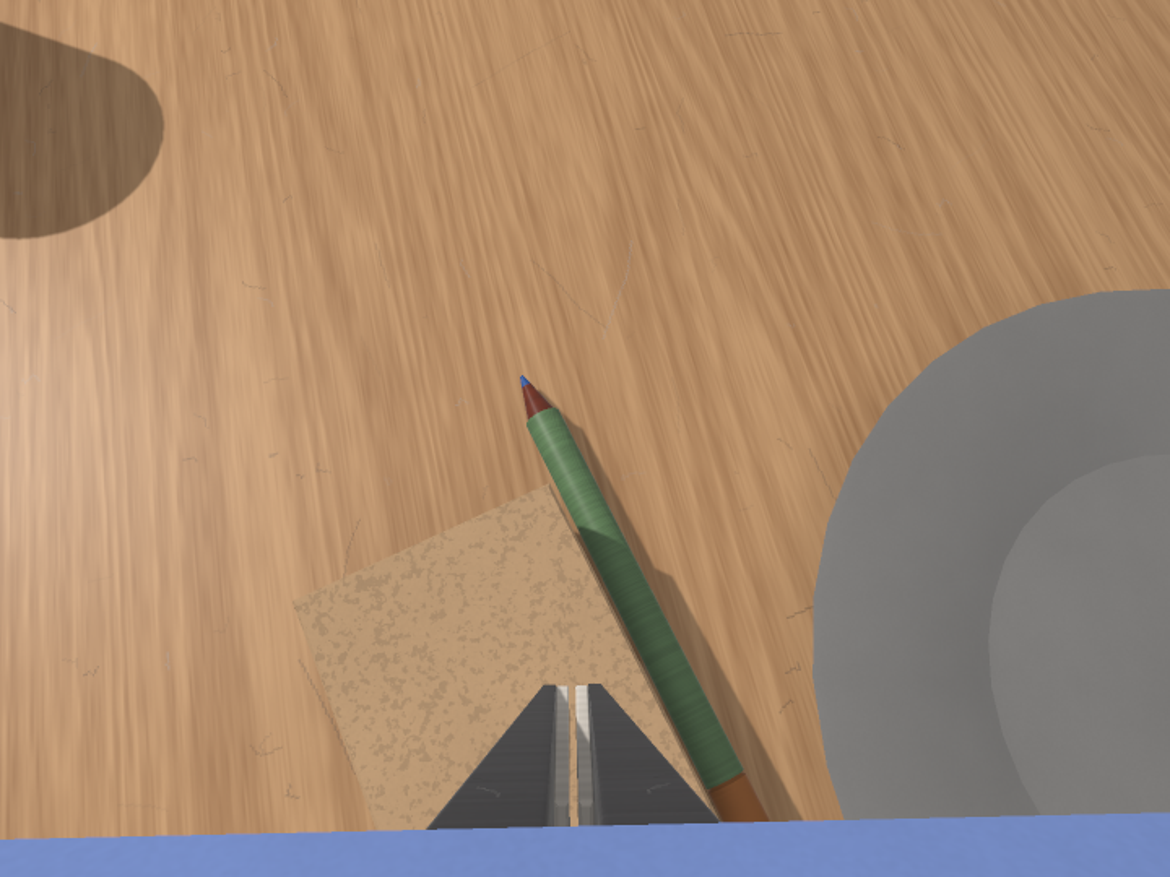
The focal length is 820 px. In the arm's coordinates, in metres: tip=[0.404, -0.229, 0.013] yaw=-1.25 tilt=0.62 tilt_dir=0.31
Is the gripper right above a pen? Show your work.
Pen: at (642, 616)
Where the gripper would land if lowered straight down: (569, 720)
Offset right in the image ≈ 0.019 m
Offset up in the image ≈ 0.026 m
Image right, in the arm's axes = (cos(yaw), sin(yaw)) = (cos(-1.25), sin(-1.25)) = (0.315, -0.949)
Image up, in the arm's axes = (-sin(yaw), cos(yaw)) = (0.949, 0.315)
Move = offset right × image right + offset up × image up = 0.019 × (0.315, -0.949) + 0.026 × (0.949, 0.315) = (0.031, -0.010) m
New position = tip + move = (0.404, -0.229) + (0.031, -0.010) = (0.435, -0.239) m
Length of the move = √(0.031² + (-0.010)²) = 0.033 m
Lined up (within 0.02 m)? 0.033 ≥ 0.02, so no
